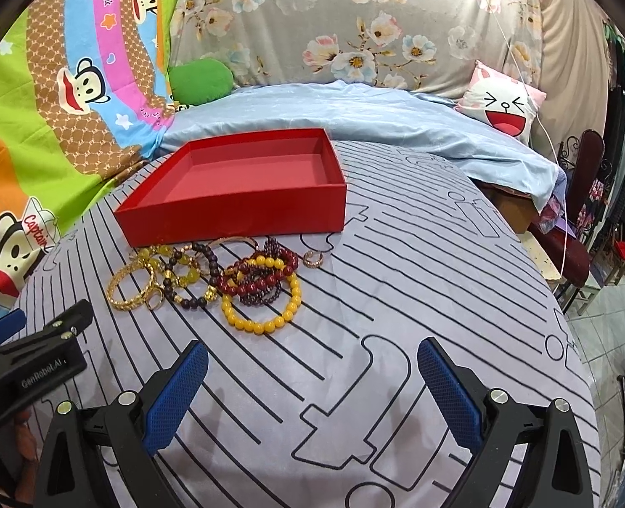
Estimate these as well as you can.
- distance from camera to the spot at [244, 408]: 13 centimeters
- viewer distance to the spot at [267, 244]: 22 centimeters
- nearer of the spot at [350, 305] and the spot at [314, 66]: The spot at [350, 305]
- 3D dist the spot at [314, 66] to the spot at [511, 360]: 138 centimeters
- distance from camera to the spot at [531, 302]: 18 centimeters
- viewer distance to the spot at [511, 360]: 14 centimeters
